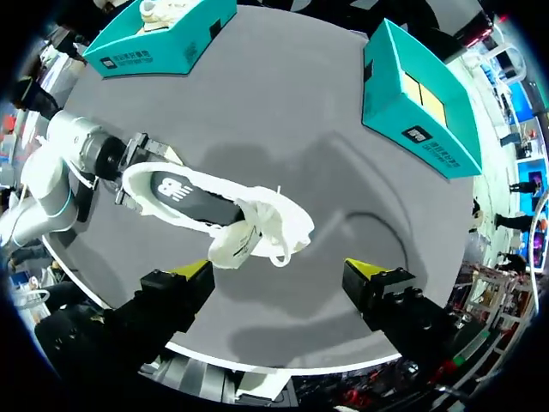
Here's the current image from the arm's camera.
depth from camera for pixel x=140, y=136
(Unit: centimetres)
Depth: 23.4 cm.
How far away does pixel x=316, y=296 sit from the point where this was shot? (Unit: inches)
It's roughly 12.5 in from the lens.
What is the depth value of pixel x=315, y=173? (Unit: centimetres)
Close to 32.5 cm.
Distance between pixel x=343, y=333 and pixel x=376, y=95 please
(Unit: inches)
approx 21.1 in
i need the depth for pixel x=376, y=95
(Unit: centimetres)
Approximately 28.7 cm.
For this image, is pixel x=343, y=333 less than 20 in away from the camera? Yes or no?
yes
